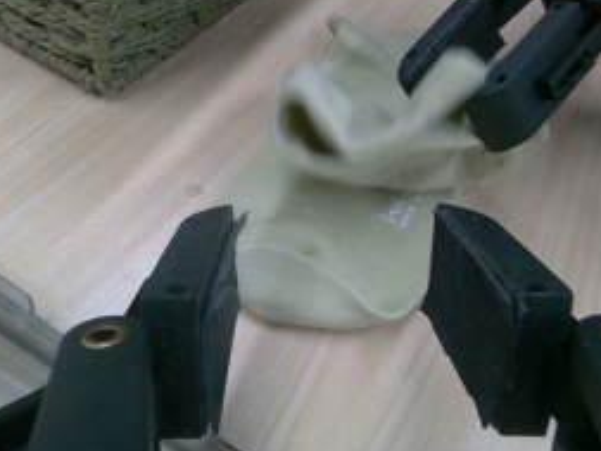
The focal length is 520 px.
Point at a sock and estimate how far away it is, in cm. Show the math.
Location: (371, 153)
Endpoints: (259, 316), (455, 50)
Span in the image = sqrt((455 - 259)**2 + (316 - 50)**2) = 330 px
Real span ~ 9.6 cm
Distance = focal length * real span / span in the image = 520 * 9.6 / 330 = 15.1 cm
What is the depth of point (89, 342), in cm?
6.9
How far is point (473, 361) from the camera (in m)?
0.08
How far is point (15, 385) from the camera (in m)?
0.13
